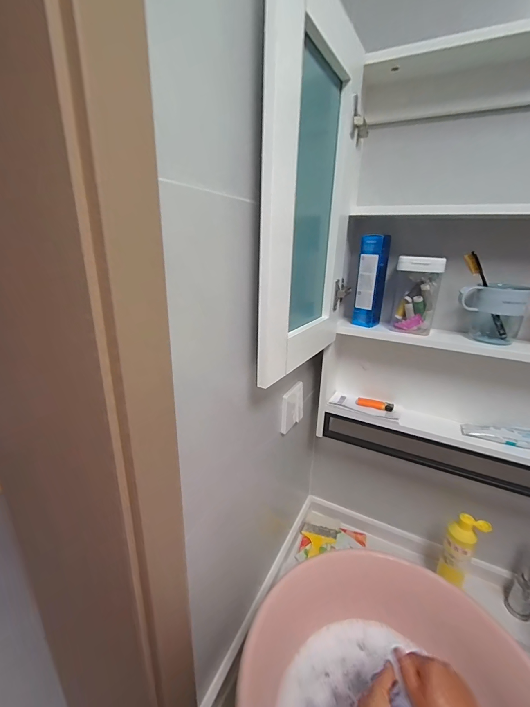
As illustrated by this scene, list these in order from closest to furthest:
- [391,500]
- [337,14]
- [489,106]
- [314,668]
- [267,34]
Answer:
[267,34]
[337,14]
[314,668]
[489,106]
[391,500]

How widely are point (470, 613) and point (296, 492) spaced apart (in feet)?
1.47

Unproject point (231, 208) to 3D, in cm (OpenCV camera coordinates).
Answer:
(-4.1, -17.7, 39.0)

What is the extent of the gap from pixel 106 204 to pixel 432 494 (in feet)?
2.99

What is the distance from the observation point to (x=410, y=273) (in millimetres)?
606

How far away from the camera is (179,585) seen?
14.74 inches

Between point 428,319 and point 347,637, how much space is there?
626 mm

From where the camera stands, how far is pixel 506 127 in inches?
26.89

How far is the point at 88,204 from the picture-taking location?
21.5 centimetres

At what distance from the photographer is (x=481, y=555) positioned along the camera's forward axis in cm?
76.7

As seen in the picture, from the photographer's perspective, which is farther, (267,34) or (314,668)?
(314,668)

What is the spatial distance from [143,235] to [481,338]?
2.045 ft

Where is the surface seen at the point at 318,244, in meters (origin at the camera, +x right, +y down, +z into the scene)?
(0.099, -0.203, 0.592)

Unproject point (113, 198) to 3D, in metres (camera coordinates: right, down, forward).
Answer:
(-0.104, -0.106, 0.218)

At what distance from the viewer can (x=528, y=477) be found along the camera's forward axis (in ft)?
1.95

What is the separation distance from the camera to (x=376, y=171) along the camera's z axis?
27.44 inches

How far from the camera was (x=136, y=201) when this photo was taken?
23.4 cm

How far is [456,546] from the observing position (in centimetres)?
66.4

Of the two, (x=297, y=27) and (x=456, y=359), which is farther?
(x=456, y=359)

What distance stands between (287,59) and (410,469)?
85.6cm

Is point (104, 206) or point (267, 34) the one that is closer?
point (104, 206)

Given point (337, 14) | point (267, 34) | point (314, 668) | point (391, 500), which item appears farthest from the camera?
point (391, 500)

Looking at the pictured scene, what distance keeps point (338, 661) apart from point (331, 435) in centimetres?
40.5
